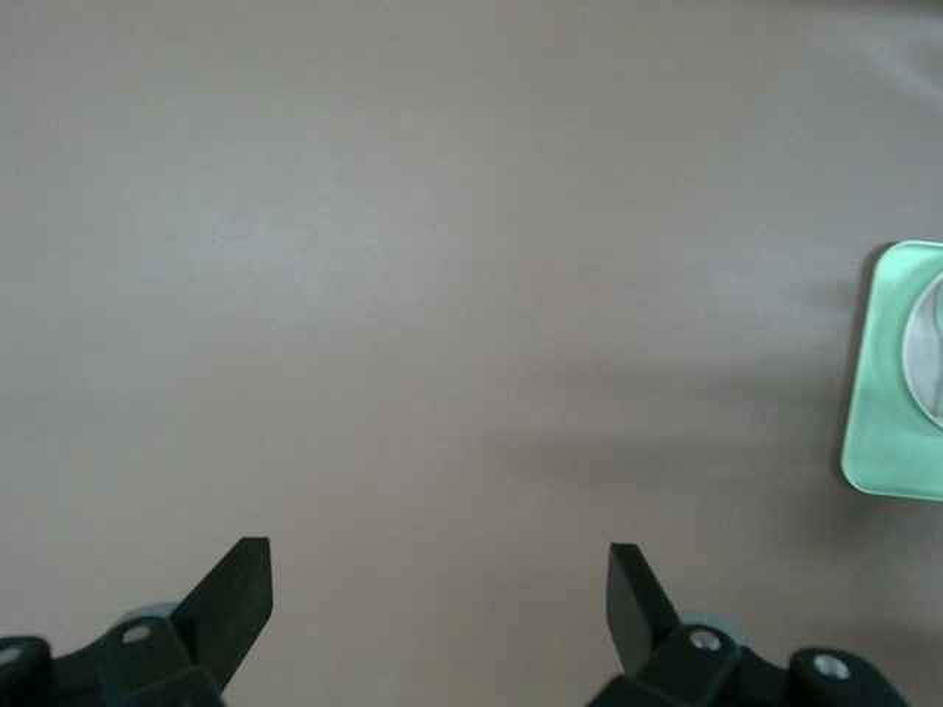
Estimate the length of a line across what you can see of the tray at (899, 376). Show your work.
Real span: about 26.3 cm
Opposite edges: (890, 246), (890, 495)
Apparent span = 495 - 246 = 249 px
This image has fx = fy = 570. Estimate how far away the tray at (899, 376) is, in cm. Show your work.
Distance = focal length * real span / apparent span = 570 * 26.3 / 249 = 60.2 cm
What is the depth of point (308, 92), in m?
0.57
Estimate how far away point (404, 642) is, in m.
0.62
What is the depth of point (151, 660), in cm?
10.0
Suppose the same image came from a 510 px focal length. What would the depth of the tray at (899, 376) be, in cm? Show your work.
Distance = focal length * real span / apparent span = 510 * 26.3 / 249 = 53.9 cm
